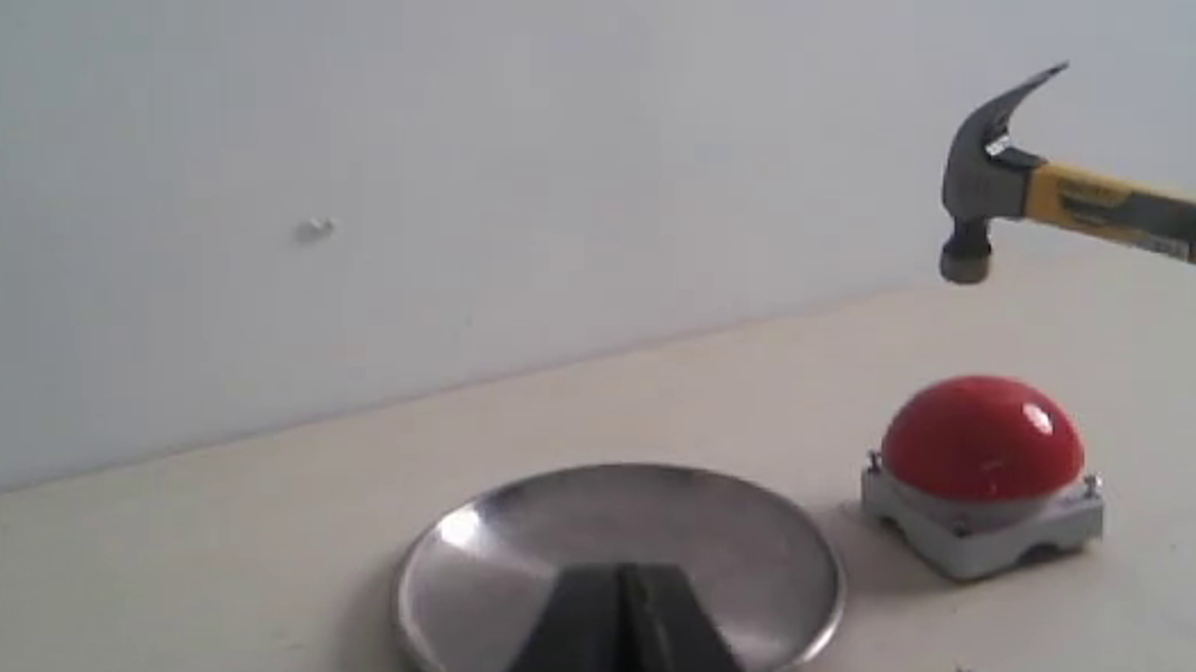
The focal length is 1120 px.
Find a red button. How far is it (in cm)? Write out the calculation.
Position in the image: (978, 438)
Edge pixels: (885, 439), (1078, 439)
Size in pixels = 1078 - 885 = 193 px
Real size ~ 8.8 cm
Depth = focal length * real size / size in pixels = 1120 * 8.8 / 193 = 51.1 cm
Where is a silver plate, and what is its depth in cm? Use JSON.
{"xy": [477, 579], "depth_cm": 53.0}
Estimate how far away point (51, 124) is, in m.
0.604
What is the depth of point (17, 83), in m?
0.591
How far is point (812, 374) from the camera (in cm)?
75.0
